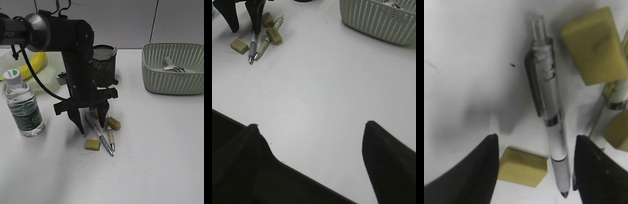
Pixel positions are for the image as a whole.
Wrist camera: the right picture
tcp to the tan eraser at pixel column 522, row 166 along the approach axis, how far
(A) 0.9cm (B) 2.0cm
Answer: B
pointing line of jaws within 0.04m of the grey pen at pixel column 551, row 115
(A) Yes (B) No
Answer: A
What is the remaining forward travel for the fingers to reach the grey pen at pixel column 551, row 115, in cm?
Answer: 1.2cm.
